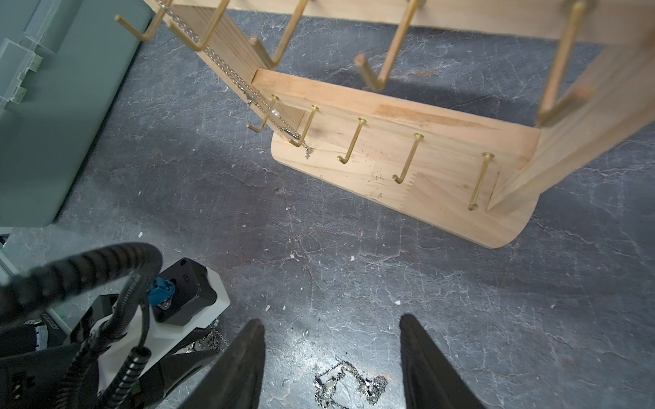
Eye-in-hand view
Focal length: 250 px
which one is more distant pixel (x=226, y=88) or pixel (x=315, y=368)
Pixel (x=226, y=88).
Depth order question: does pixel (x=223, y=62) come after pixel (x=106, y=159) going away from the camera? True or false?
False.
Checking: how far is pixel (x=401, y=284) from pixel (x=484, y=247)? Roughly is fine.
7 cm.
